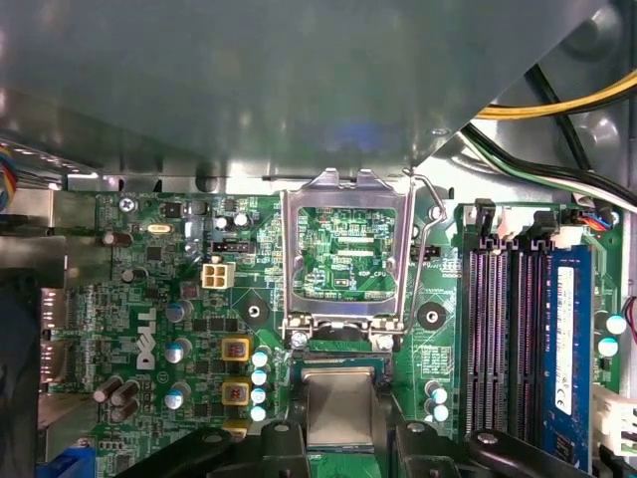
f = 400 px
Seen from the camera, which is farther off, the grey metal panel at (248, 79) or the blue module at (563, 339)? the blue module
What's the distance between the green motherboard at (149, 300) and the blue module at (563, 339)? ~16.6 cm
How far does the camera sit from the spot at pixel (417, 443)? ~10.5 cm
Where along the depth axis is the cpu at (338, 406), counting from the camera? ~15.9 cm
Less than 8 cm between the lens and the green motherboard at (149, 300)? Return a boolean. false
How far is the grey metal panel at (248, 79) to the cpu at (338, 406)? ~13.1 cm
